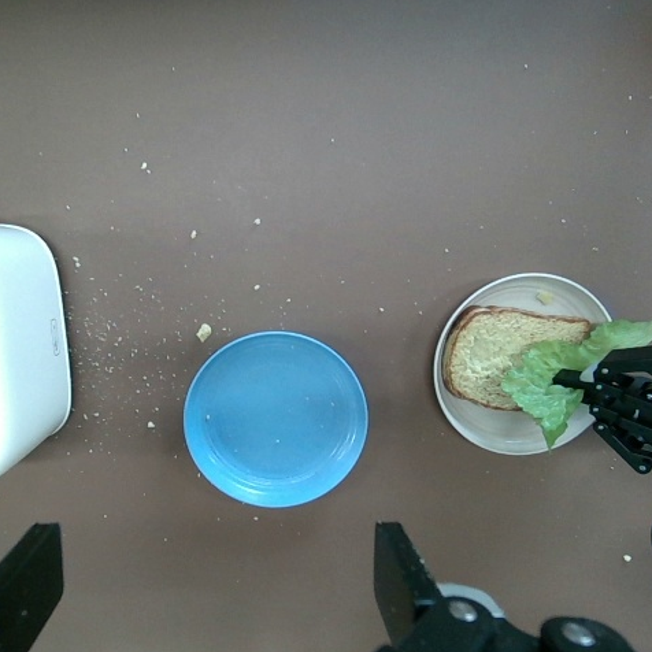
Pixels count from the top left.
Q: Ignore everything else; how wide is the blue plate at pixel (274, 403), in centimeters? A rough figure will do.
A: 20 centimeters
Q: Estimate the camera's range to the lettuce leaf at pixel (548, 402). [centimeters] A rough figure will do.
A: 51 centimeters
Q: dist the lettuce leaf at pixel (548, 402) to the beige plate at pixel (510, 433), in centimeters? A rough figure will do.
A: 8 centimeters
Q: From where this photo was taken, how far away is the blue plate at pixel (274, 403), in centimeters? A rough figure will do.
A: 58 centimeters
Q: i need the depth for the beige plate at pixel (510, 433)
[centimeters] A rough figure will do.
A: 58 centimeters
